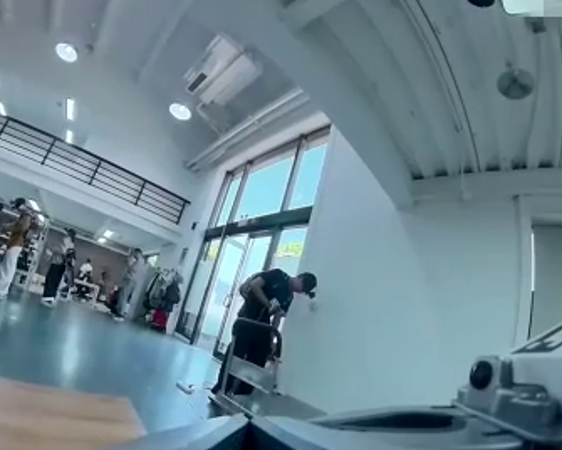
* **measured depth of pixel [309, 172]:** 4.7 m
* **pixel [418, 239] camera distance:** 2.4 m
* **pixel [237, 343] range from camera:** 1.9 m
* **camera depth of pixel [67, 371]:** 1.5 m
